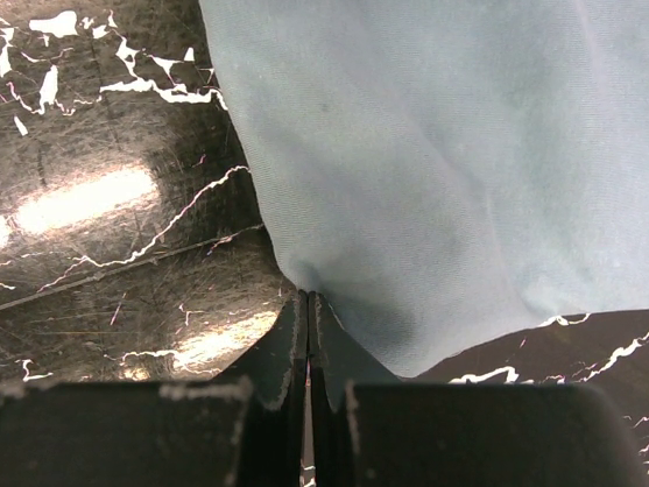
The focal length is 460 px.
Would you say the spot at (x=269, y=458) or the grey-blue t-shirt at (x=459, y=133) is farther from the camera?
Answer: The grey-blue t-shirt at (x=459, y=133)
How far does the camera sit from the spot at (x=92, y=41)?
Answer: About 14.9 cm
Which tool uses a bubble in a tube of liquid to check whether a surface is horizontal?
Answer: A spirit level
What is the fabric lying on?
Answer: It is lying on a dark, shiny surface with white marble-like veins.
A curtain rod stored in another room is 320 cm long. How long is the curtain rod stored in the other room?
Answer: 320 cm
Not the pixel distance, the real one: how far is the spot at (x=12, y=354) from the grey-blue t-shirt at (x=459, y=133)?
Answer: About 19.4 cm
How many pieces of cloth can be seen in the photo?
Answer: There is one piece of cloth.
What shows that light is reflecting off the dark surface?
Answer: Bright, glaring patches of reflected light show on its left side.
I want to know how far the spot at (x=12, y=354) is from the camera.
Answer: About 17.1 cm
